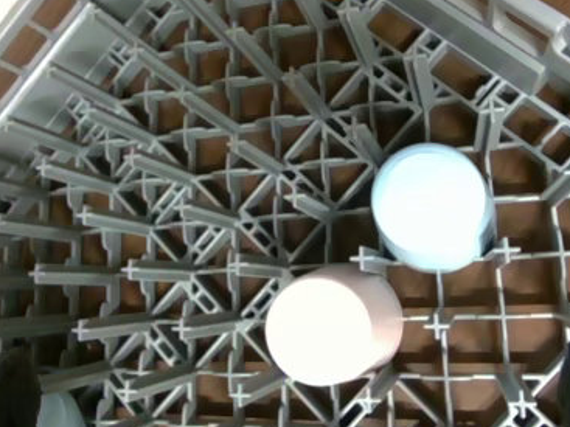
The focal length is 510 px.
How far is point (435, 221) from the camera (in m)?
0.255
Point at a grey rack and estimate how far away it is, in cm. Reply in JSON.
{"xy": [233, 89], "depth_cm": 40.8}
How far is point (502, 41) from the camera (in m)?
0.305
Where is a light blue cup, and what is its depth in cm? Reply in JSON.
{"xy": [434, 204], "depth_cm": 25.5}
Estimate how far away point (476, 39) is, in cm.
32.3
